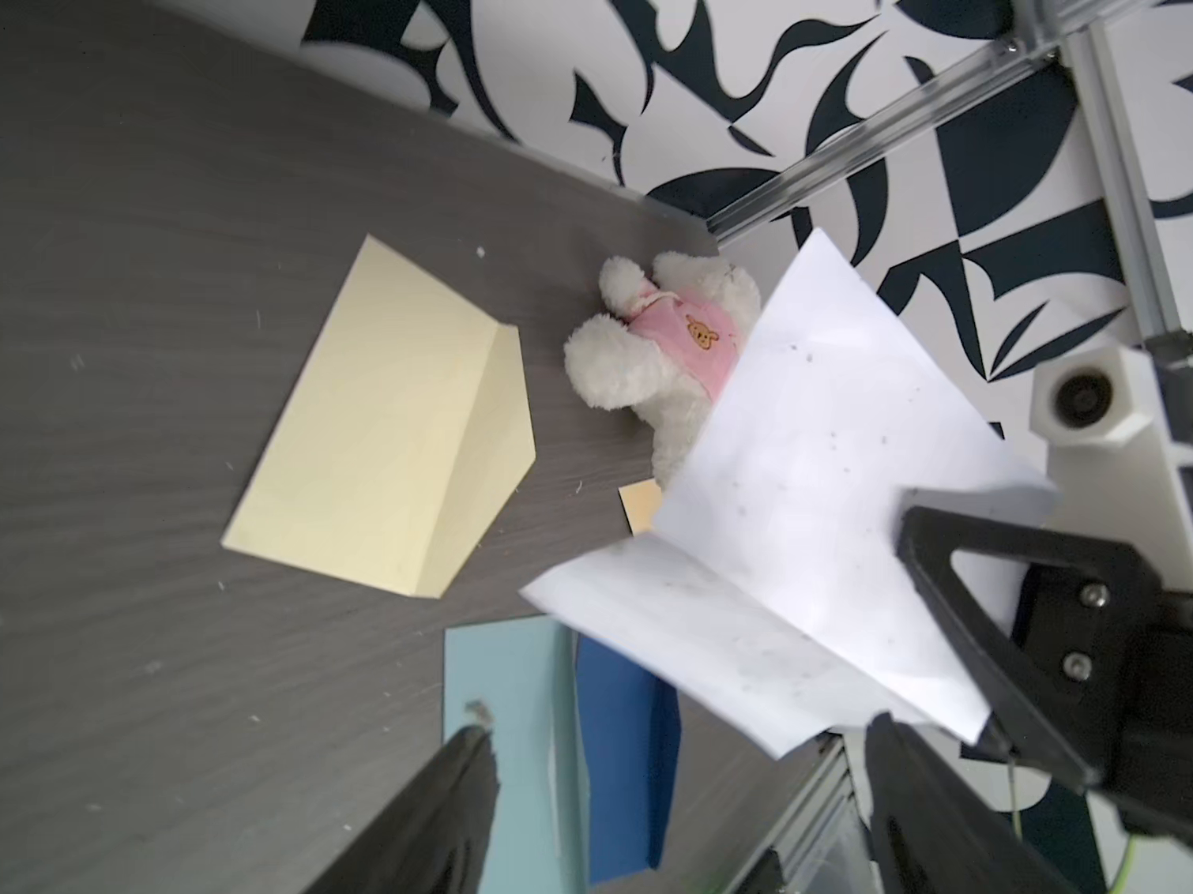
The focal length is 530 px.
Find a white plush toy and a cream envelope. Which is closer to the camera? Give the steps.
White plush toy: pixel (652, 360), depth ≈ 48.3 cm
Cream envelope: pixel (400, 452), depth ≈ 38.0 cm
Comparison: 38.0 < 48.3
Closer to the camera: cream envelope
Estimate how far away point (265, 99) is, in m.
0.362
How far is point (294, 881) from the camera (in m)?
0.291
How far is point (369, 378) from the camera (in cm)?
37.4
